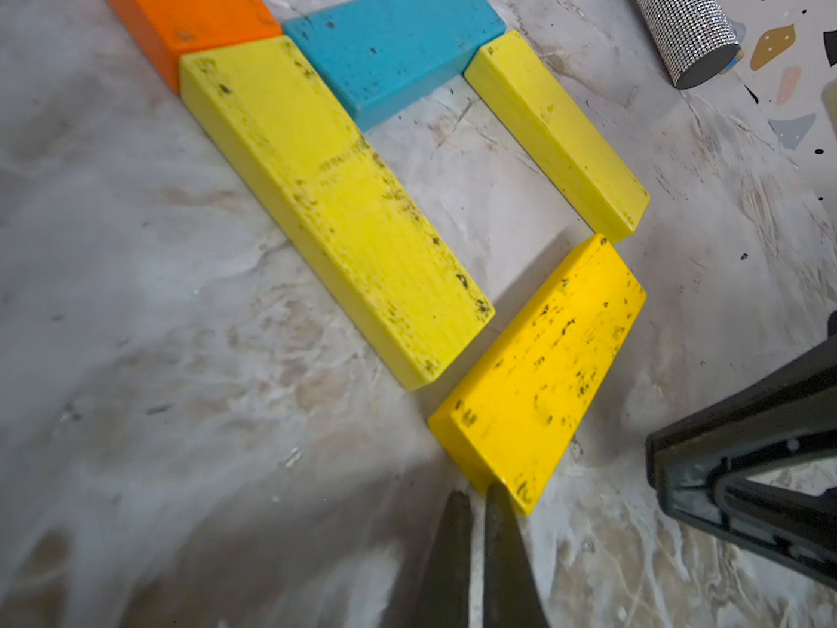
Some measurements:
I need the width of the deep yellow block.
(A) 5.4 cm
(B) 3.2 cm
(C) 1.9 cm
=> B
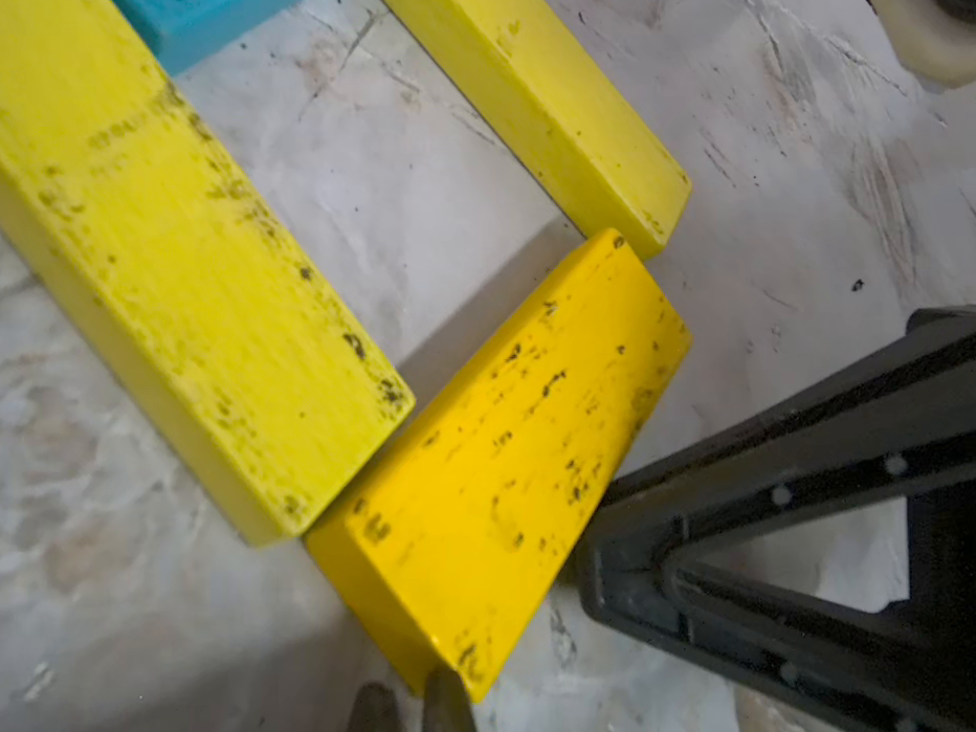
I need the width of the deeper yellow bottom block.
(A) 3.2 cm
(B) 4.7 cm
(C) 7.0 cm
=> A
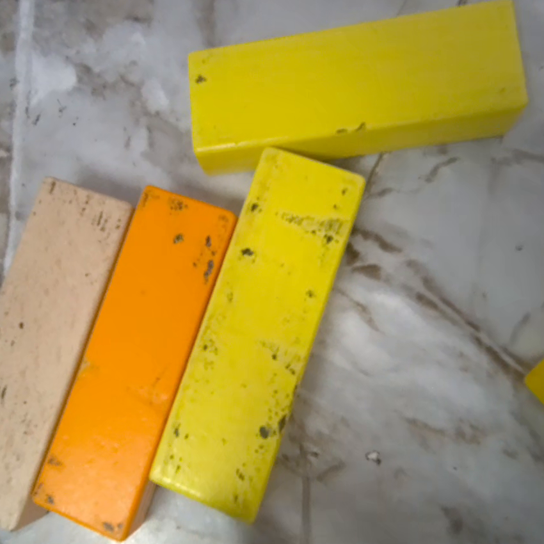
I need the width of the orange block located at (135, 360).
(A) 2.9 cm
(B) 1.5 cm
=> A
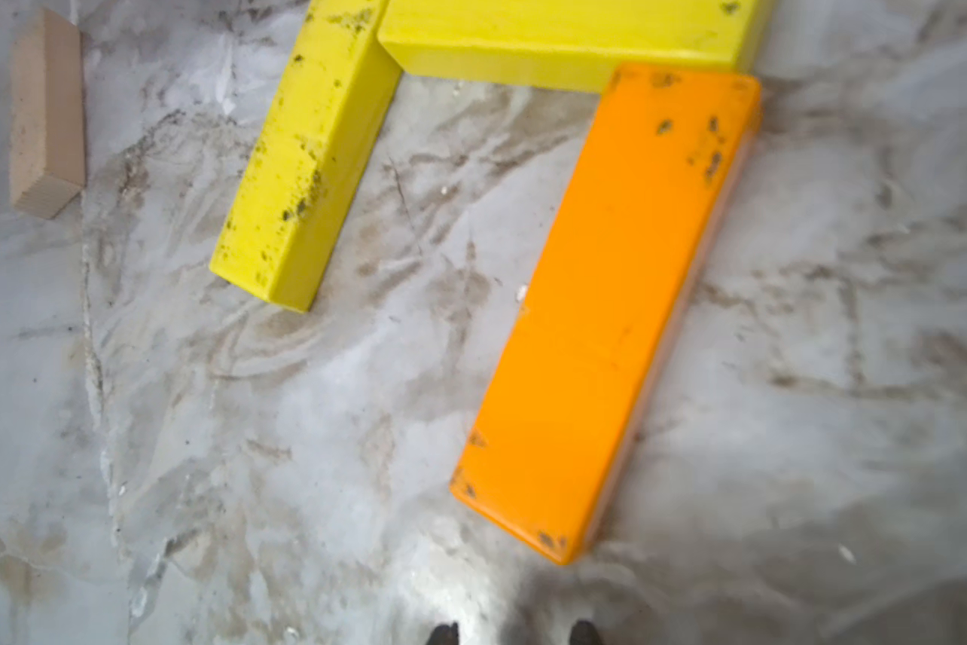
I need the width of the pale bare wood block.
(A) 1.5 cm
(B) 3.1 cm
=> B
